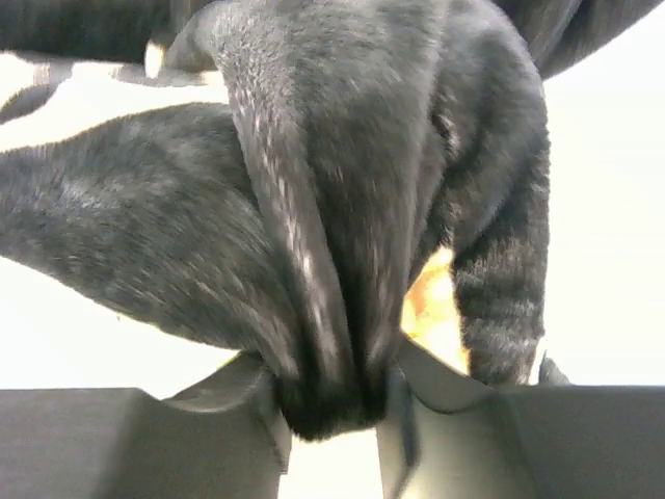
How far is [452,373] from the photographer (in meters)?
0.086

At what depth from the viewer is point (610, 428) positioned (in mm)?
32

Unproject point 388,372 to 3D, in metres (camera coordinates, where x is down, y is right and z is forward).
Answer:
(0.029, 0.012, 0.097)

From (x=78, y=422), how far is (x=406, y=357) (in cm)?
7.3

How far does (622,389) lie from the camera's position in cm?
3.4

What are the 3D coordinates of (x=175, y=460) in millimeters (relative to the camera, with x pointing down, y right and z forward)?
(25, -20, 50)

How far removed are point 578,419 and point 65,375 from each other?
1.329ft

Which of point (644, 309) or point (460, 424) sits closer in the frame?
point (460, 424)

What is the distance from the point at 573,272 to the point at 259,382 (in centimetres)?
17.7

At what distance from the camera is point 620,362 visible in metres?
0.200

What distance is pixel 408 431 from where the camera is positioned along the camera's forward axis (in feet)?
0.254

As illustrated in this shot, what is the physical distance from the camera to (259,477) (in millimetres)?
85

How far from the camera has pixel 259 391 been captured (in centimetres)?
8.2

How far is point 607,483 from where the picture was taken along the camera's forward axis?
0.096ft

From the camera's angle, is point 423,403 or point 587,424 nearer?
point 587,424

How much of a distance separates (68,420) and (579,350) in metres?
0.228

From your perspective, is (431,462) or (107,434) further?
(431,462)
